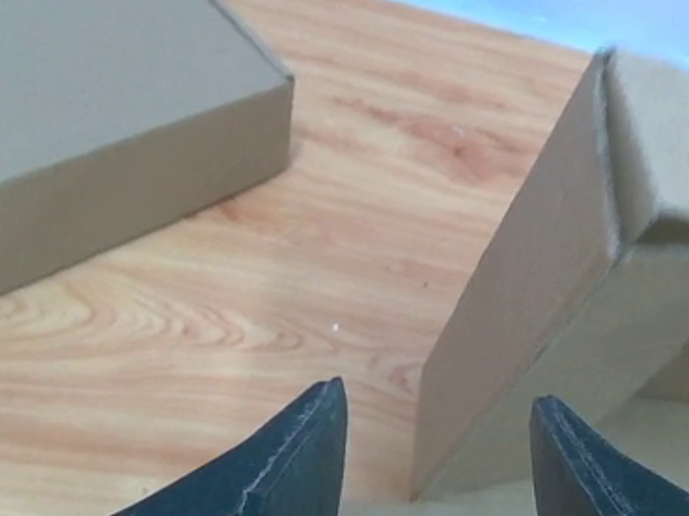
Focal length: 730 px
Along the gripper's pointing direction, how far is the fingertip plane from the plain brown cardboard mailer box at (47, 92)?

21.3 centimetres

how far is the plain brown cardboard mailer box at (47, 92) off the gripper centerline, left or right?

18.8 centimetres to the left

